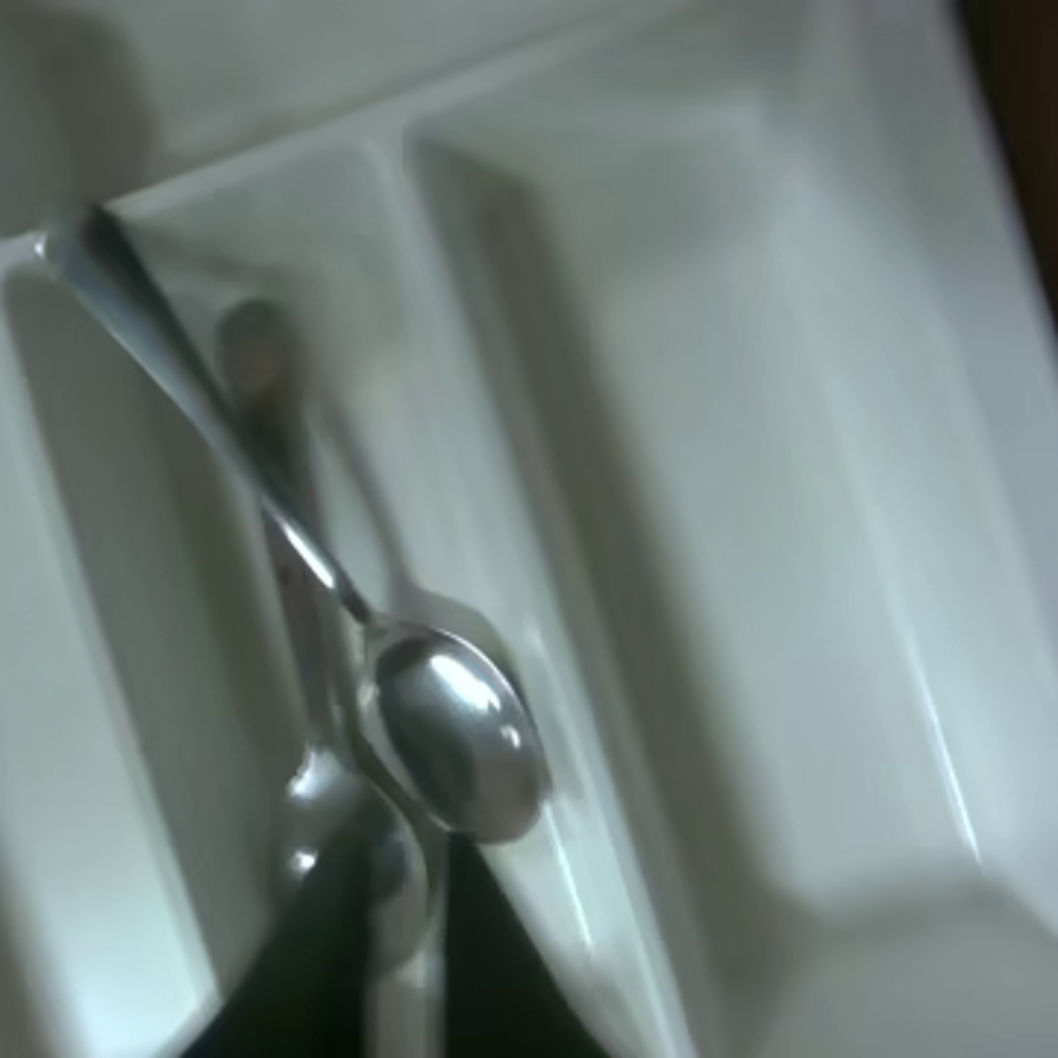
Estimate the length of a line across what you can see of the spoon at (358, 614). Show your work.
True span ≈ 19.1 cm
Endpoints: (44, 237), (533, 824)
Span in pixels = √((533 − 44)² + (824 − 237)²) = 764 px
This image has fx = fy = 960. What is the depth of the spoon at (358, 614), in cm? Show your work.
Distance = focal length × true span / span in pixels = 960 × 19.1 / 764 = 24.0 cm
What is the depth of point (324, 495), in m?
0.265
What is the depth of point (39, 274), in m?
0.235
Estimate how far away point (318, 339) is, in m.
0.264
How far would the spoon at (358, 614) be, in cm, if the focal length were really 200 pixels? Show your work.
Distance = focal length × true span / span in pixels = 200 × 19.1 / 764 = 5.0 cm
